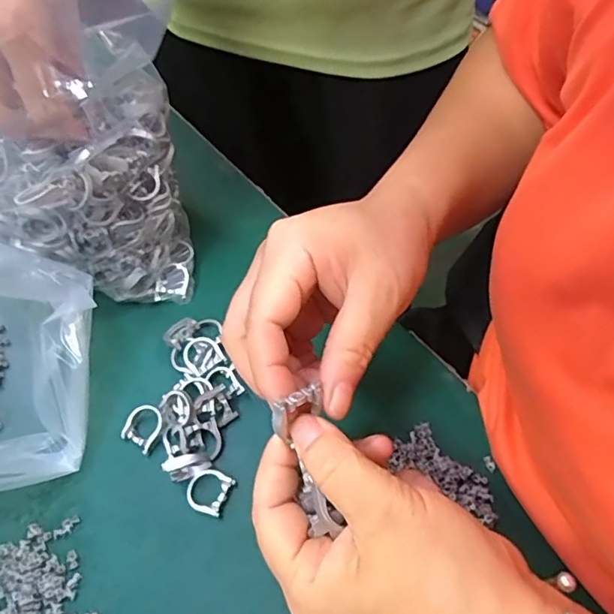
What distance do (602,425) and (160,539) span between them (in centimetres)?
22.0

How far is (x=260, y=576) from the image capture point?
10.63 inches

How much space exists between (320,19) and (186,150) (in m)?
0.143

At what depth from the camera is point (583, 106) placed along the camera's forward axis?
19.7 cm

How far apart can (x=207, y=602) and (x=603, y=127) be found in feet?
0.882

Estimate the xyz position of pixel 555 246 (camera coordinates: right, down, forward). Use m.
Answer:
(0.095, -0.023, 0.204)

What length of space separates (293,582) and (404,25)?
37.3 cm

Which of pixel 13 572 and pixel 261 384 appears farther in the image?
pixel 13 572

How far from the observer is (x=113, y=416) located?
1.046 feet

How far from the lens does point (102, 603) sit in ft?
0.872

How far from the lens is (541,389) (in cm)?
21.8

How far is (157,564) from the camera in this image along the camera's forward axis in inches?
10.83

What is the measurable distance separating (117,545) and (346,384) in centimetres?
16.2

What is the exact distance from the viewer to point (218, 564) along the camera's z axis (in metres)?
0.273

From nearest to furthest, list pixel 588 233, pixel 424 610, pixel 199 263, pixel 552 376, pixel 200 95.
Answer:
pixel 424 610 → pixel 588 233 → pixel 552 376 → pixel 199 263 → pixel 200 95

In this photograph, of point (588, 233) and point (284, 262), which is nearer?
point (588, 233)

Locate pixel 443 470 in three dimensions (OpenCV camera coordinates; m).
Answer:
(0.073, 0.088, 0.286)

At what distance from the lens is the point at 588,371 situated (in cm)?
19.8

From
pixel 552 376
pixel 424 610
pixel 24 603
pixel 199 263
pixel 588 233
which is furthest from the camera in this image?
pixel 199 263

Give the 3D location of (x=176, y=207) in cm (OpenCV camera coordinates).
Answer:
(-8.8, -6.7, 35.7)

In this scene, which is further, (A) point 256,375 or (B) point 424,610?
(A) point 256,375

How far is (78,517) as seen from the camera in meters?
0.291

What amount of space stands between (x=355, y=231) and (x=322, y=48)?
0.804 ft
